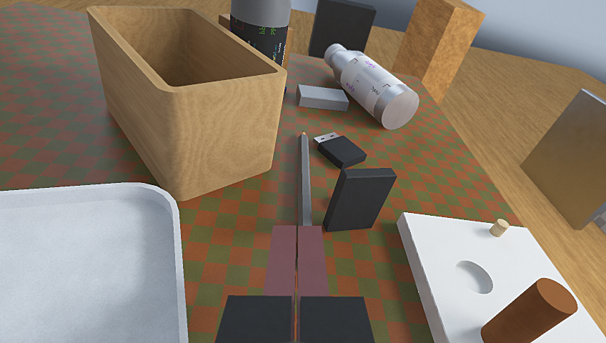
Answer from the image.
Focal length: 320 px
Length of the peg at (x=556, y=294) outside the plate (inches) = 1.8 in
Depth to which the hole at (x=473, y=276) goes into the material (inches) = 0.2 in
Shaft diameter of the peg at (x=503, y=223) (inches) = 0.3 in
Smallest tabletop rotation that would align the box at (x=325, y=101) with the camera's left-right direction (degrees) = 8 deg
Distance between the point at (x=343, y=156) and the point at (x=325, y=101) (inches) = 3.8 in
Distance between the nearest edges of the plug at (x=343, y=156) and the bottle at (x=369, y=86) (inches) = 2.1 in
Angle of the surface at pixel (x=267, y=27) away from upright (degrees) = 1 deg
